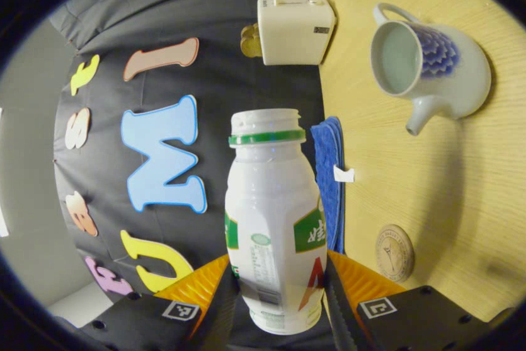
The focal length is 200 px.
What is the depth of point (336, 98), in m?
0.409
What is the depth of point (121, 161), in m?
0.558
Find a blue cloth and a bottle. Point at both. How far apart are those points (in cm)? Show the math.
Blue cloth: at (327, 133), depth ≈ 43.5 cm
Bottle: at (274, 208), depth ≈ 8.8 cm
Offset across the image ≈ 15.7 cm
Depth offset = 43.5 − 8.8 = 34.7 cm
Distance = √(offset across the image² + depth offset²) = √(15.7² + 34.7²) = 38.1 cm
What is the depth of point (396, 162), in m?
0.216
